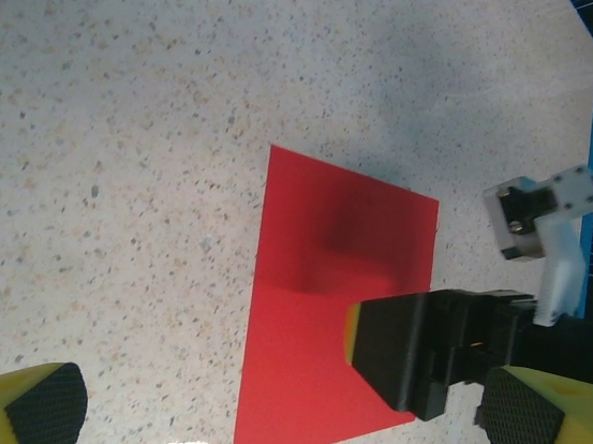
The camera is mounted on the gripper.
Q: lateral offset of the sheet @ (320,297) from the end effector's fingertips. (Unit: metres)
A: Probably 0.025 m to the right.
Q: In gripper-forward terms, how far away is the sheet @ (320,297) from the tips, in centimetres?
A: 16.8 cm or so.
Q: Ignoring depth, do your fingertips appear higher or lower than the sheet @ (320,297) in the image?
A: The fingertips are lower in the image.
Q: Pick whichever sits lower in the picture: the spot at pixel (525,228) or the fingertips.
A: The fingertips are lower in the picture.
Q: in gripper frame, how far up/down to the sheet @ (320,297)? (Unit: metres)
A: You'd move 0.097 m down.
